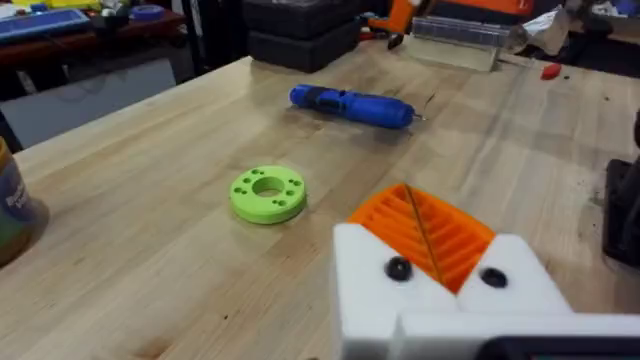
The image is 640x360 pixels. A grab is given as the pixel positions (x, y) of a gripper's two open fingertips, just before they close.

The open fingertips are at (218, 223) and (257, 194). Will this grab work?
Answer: No

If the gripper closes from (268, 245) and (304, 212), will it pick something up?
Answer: No

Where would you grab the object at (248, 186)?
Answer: [[231, 225], [268, 194]]

